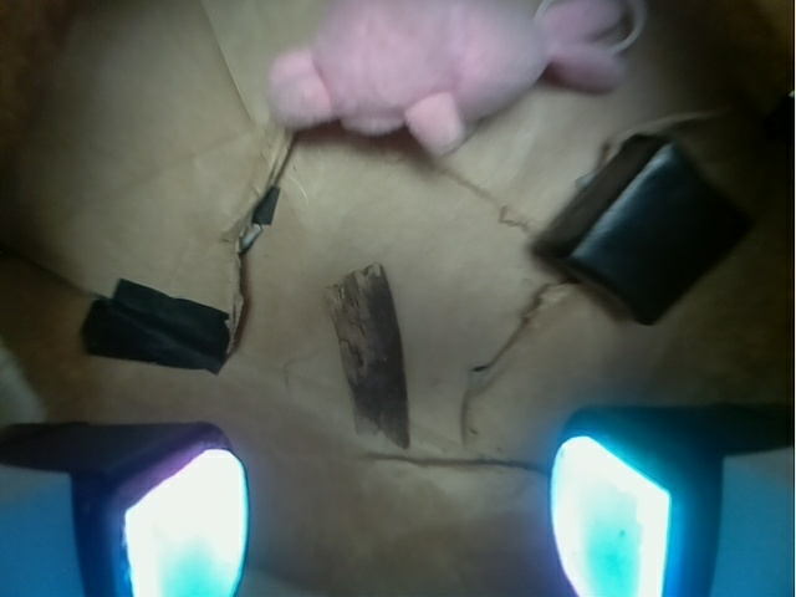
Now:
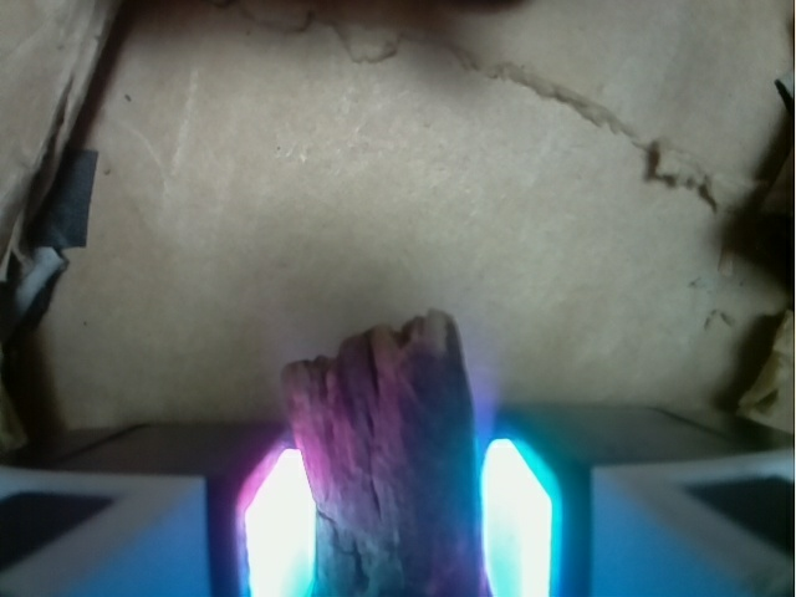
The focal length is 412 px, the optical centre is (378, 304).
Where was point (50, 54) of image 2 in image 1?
[262, 144]
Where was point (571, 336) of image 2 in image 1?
[461, 282]
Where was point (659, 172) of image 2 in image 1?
[506, 219]
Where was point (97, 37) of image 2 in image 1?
[286, 145]
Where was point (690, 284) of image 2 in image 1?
[515, 266]
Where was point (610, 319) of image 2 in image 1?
[478, 276]
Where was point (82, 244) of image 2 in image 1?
[269, 224]
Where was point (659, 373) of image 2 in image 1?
[497, 302]
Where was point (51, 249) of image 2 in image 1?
[257, 224]
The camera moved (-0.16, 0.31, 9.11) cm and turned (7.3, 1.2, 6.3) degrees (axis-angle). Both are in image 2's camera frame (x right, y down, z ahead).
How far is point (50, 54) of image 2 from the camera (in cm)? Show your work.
Match in image 1: (262, 144)
Lens distortion: too large to triangulate
Estimated depth ≈ 5.1 cm
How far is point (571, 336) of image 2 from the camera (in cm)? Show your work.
Match in image 1: (461, 282)
Lens distortion: small
Without the rotation = (461, 282) rotated by (-7.3, -1.2, -6.3) degrees = (452, 326)
Parallax in x = 452 − 571 = -119 px
Pixels from centre = 452 − 378 = 74 px
Depth = (focal length × move right − pixels from centre × move ahead) ÷ parallax = (412 × (-0.16) − 74 × 9.11) ÷ (-119) = (-65.92 − 674.14) ÷ (-119) = -740.06 ÷ (-119) = 6.2 cm
